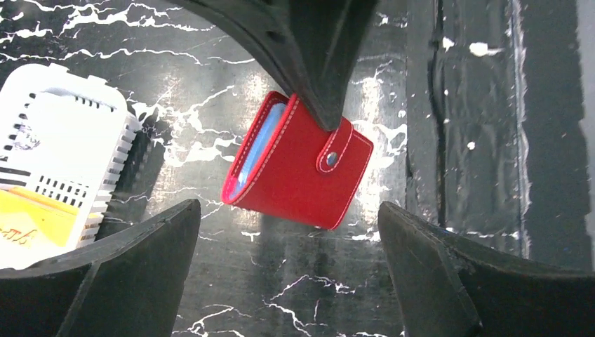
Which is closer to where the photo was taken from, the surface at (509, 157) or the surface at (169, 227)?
Out of the surface at (509, 157) and the surface at (169, 227), closest to the camera is the surface at (169, 227).
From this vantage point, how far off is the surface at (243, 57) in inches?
The distance from the camera to the surface at (243, 57) comes out to 11.1 inches.
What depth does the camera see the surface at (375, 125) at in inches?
In this image, the depth of the surface at (375, 125) is roughly 10.6 inches.
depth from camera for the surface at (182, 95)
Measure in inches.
The surface at (182, 95) has a depth from the camera of 11.0 inches.
